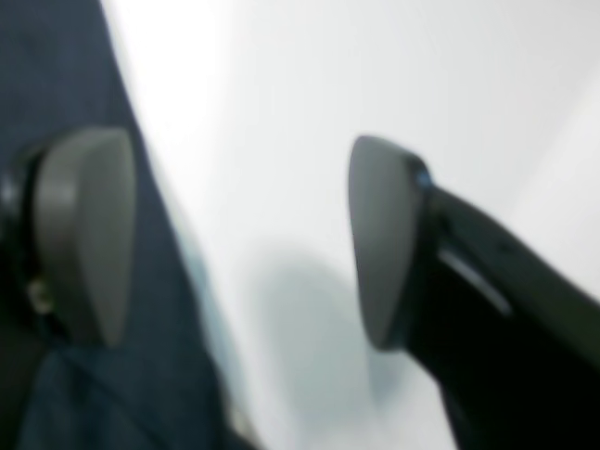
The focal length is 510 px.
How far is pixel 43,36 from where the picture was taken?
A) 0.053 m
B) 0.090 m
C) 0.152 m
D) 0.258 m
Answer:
C
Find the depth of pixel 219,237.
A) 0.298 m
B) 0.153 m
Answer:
B
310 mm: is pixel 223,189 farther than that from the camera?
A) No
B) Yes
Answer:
A
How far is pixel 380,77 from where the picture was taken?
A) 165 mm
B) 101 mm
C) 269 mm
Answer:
A
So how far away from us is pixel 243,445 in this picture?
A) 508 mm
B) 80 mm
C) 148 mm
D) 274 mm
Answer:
C
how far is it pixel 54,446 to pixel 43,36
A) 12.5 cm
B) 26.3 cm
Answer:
A
